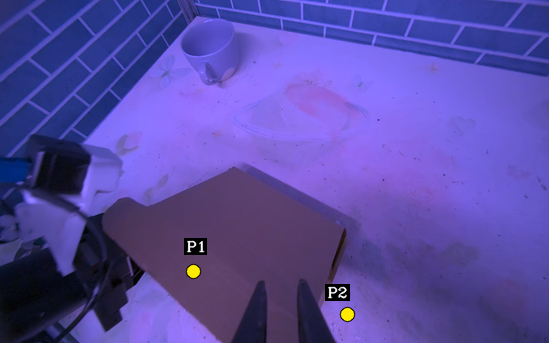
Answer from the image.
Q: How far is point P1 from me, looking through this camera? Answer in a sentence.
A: Its depth is about 16.1 centimetres.
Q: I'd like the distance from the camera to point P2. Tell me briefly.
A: Around 26.0 centimetres.
